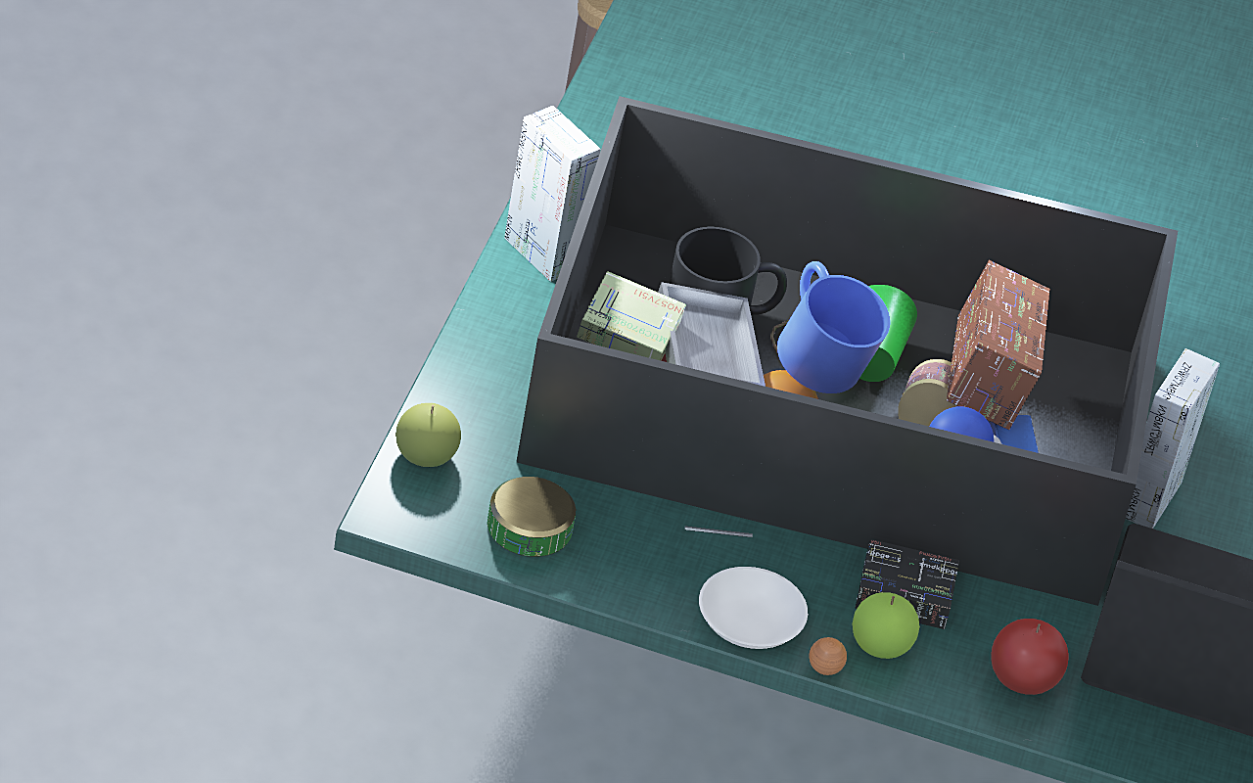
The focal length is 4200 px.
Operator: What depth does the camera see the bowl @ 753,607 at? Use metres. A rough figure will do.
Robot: Approx. 4.1 m
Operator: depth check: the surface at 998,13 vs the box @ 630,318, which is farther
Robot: The surface at 998,13
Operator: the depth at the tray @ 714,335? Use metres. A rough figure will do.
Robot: Approx. 4.3 m
